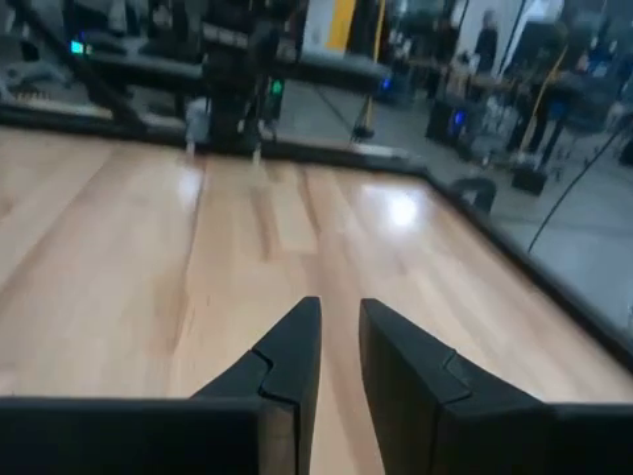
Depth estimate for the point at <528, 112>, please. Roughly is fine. 424 centimeters
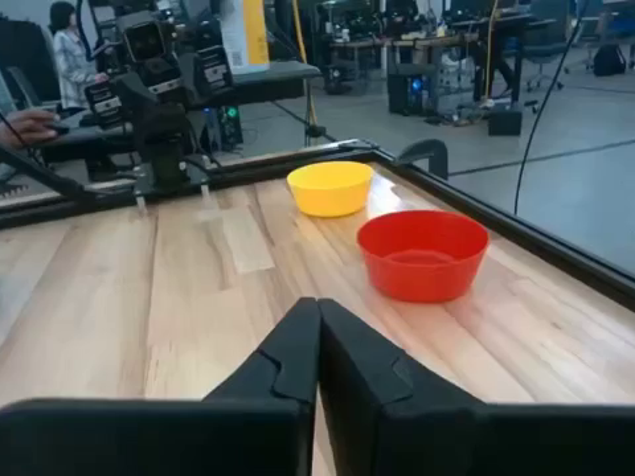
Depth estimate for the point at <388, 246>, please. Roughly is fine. 45 centimeters
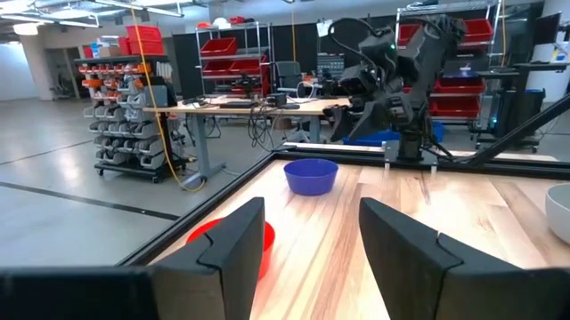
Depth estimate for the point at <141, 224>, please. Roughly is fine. 235 centimeters
